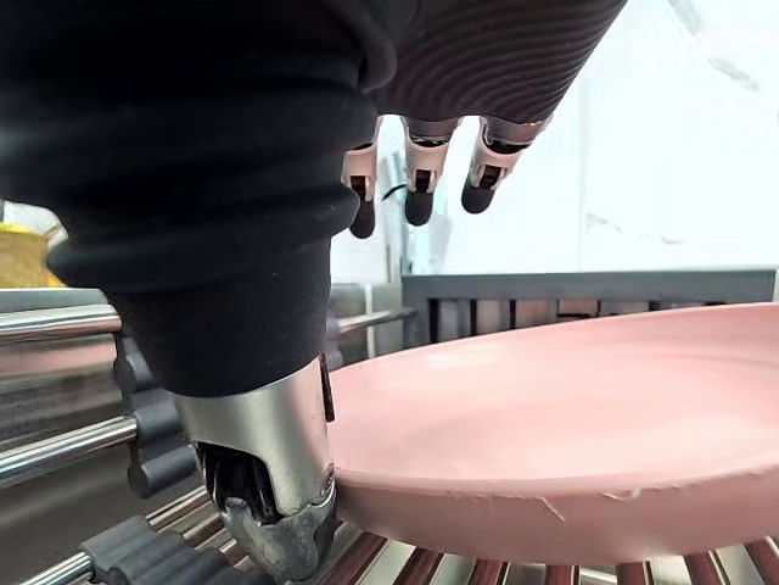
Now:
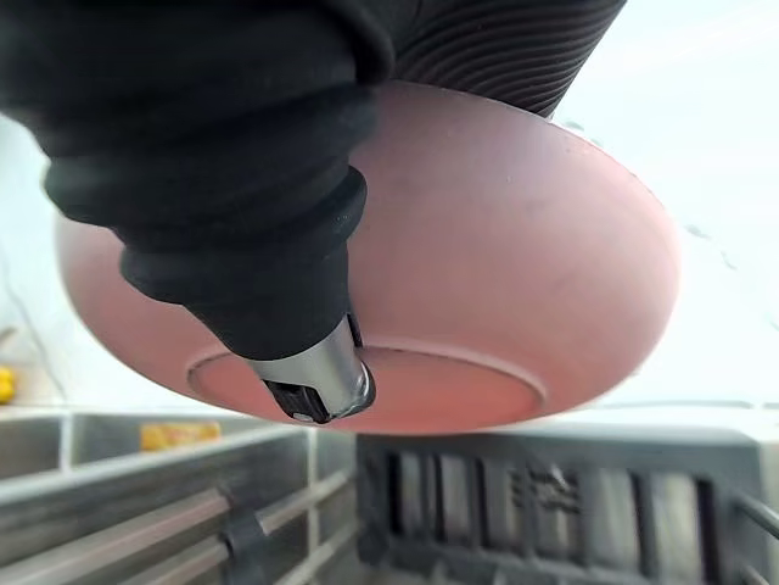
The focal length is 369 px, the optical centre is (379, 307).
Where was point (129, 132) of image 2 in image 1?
on the gripper
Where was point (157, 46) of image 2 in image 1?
on the gripper
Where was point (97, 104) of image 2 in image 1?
on the gripper
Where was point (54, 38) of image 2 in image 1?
on the gripper
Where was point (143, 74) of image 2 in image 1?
on the gripper
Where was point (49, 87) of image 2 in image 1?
on the gripper
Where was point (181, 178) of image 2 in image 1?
on the gripper
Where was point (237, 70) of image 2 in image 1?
on the gripper
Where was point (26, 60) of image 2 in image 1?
on the gripper
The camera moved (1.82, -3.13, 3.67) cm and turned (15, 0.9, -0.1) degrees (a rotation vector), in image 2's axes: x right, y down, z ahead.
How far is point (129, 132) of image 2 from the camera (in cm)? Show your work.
In image 1: it moves with the camera, so can't triangulate
Estimated depth ~ 4.2 cm
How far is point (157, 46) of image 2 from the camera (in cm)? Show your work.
In image 1: it moves with the camera, so can't triangulate
Estimated depth ~ 3.5 cm
